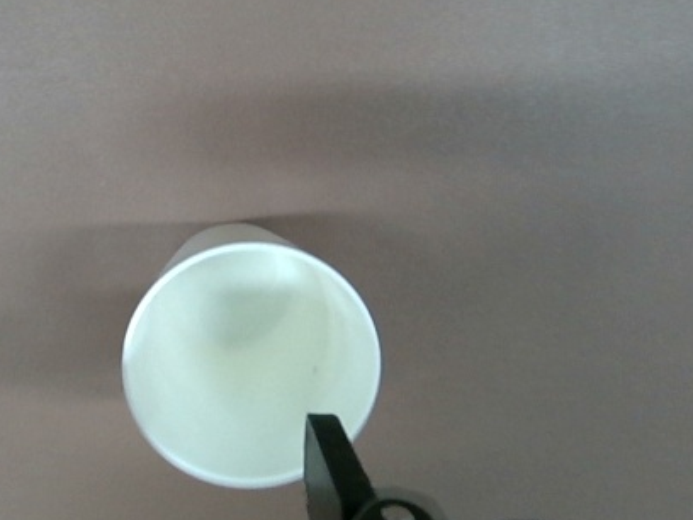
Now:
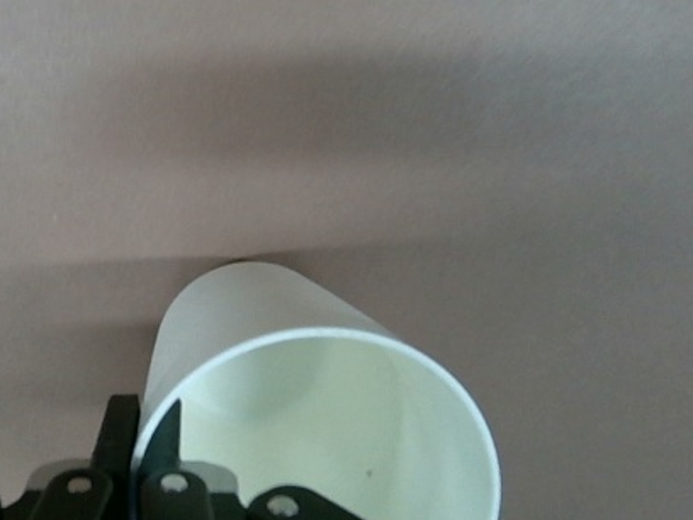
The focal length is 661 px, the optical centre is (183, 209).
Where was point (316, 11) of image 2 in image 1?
[296, 32]
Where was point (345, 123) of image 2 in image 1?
[319, 118]
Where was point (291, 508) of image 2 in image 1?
on the gripper
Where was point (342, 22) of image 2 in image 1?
[315, 41]
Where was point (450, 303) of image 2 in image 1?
[403, 261]
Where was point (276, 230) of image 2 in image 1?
[265, 202]
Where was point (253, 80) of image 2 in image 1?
[247, 85]
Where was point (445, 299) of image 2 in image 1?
[399, 258]
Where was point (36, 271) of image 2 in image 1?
[77, 233]
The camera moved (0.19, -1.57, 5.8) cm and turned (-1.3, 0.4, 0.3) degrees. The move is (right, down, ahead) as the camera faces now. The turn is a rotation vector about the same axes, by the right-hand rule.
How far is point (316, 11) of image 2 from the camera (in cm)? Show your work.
In image 1: (296, 32)
Lens distortion: small
Without the rotation = (296, 32) rotated by (1.3, -0.4, -0.3) degrees = (291, 15)
Parallax in x = 291 − 316 = -25 px
Pixels from centre = 291 − 183 = 108 px
Depth = (focal length × move right − pixels from centre × move ahead) / parallax = (661 × 0.19 − 108 × 5.8) / (-25) = (125.59 − 626.4) / (-25) = -500.81 / (-25) = 20.0 cm
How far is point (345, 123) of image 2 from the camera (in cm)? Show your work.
In image 1: (319, 118)
Lens distortion: small
Without the rotation = (319, 118) rotated by (1.3, -0.4, -0.3) degrees = (314, 102)
Parallax in x = 314 − 345 = -31 px
Pixels from centre = 314 − 183 = 131 px
Depth = (focal length × move right − pixels from centre × move ahead) / parallax = (661 × 0.19 − 131 × 5.8) / (-31) = (125.59 − 759.8) / (-31) = -634.21 / (-31) = 20.5 cm
